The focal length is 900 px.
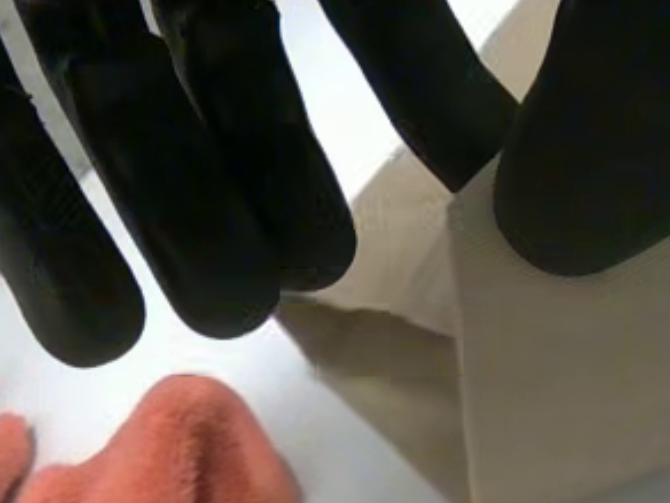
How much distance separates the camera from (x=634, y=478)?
173mm

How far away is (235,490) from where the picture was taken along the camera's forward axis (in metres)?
0.230

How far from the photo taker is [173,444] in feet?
0.745

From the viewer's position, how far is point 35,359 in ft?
1.479

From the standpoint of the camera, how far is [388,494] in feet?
0.716

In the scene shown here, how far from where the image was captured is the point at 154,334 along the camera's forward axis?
37.2cm

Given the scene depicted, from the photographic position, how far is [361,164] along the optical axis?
0.352 metres

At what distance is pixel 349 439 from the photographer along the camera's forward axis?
242 millimetres

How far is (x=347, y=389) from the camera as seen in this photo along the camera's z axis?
0.255 metres
